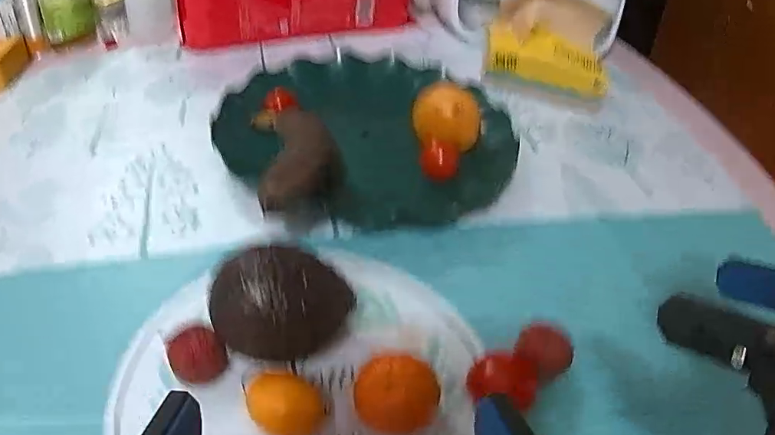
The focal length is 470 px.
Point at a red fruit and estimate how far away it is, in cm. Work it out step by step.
Location: (196, 353)
Endpoints: (180, 330), (213, 380)
Apparent size = √((213 − 180)² + (380 − 330)²) = 60 px
Real size ≈ 2.9 cm
Depth = focal length × real size ÷ apparent size = 470 × 2.9 ÷ 60 = 22.7 cm
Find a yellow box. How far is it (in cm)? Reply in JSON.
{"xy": [546, 59], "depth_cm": 40.5}
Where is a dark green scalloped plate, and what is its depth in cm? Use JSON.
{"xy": [362, 100], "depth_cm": 40.2}
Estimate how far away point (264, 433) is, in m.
0.218
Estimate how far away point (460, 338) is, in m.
0.255
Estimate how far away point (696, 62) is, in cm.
145.2
